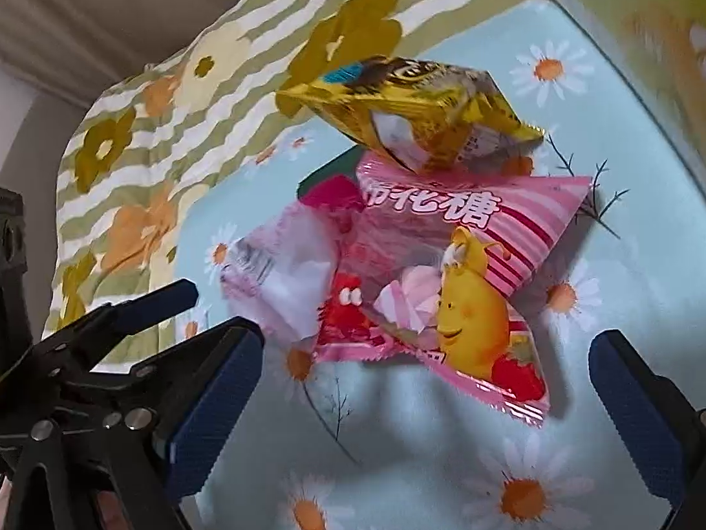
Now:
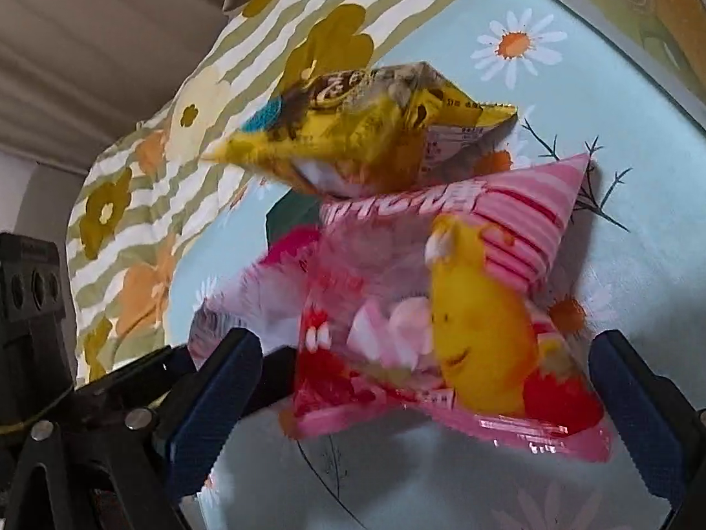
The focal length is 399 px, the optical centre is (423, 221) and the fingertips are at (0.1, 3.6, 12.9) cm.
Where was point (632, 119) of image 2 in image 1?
[637, 152]
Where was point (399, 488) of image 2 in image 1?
[395, 428]
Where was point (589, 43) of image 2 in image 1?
[611, 81]
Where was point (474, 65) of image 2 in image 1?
[512, 80]
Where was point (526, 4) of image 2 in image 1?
[564, 36]
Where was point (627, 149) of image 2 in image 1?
[628, 175]
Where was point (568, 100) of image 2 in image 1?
[587, 126]
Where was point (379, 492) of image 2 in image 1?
[376, 432]
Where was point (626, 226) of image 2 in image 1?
[618, 235]
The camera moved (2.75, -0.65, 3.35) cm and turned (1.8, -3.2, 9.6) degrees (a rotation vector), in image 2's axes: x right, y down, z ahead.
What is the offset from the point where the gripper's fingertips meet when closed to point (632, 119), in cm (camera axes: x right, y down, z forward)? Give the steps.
Match in image 1: (637, 152)
Lens distortion: too large to triangulate
Estimated depth ≈ 16.9 cm
Right of the camera ≈ 10.1 cm
Down from the camera ≈ -4.9 cm
From the fingertips = (right, down, depth) - fingertips = (10.1, -4.9, 16.9) - (0.1, 3.6, 12.9) = (10.0, -8.5, 4.0) cm
Would closing now pinch that exact spot? no
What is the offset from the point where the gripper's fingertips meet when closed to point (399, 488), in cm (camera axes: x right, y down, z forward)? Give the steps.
Match in image 1: (395, 428)
Lens distortion: too large to triangulate
Estimated depth ≈ 15.3 cm
Right of the camera ≈ -1.1 cm
Down from the camera ≈ 12.3 cm
From the fingertips = (right, down, depth) - fingertips = (-1.1, 12.3, 15.3) - (0.1, 3.6, 12.9) = (-1.2, 8.7, 2.4) cm
Would closing now pinch that exact spot? no
